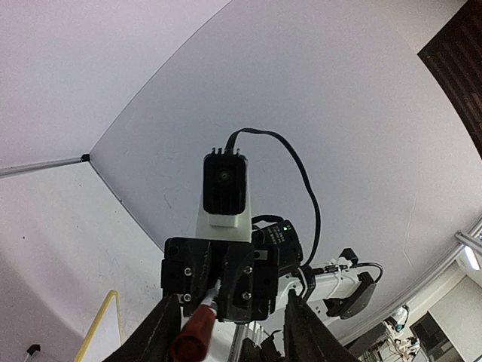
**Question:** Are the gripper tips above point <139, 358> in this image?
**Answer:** yes

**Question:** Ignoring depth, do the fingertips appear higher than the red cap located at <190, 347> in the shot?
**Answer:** yes

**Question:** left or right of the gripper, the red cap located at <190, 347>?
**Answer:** left

